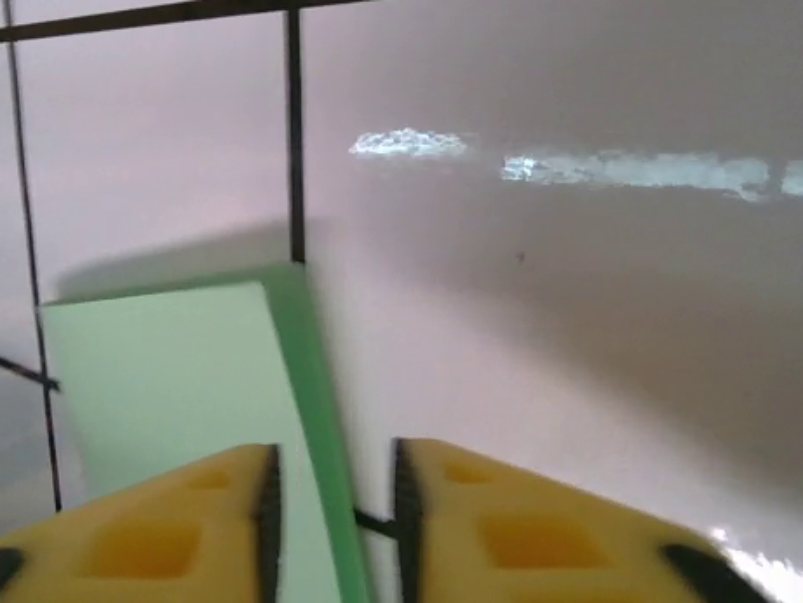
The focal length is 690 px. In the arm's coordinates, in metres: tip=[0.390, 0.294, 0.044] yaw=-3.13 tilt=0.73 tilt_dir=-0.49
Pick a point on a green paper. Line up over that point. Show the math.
Green paper: pixel (182, 372)
Where the gripper would land: (453, 401)
Gap right in the picture ≈ -0.069 m
Gap up in the picture ≈ -0.008 m, ignoring height (the point only appears above the landing spot because of the viewpoint)
Picture right, in the arm's axes = (cos(yaw), sin(yaw)) = (cos(-3.13), sin(-3.13)) = (-1.000, -0.012)
Picture up, in the arm's axes = (-sin(yaw), cos(yaw)) = (0.012, -1.000)
Move = gap right × picture right + gap up × picture up = -0.069 × (-1.000, -0.012) + (-0.008) × (0.012, -1.000) = (0.069, 0.009) m
New position = tip + move = (0.390, 0.294) + (0.069, 0.009) = (0.459, 0.303) m
Length of the move = √(0.069² + 0.009²) = 0.070 m
Lined up to begin with (within 0.02 m)? 0.070 ≥ 0.02, so no
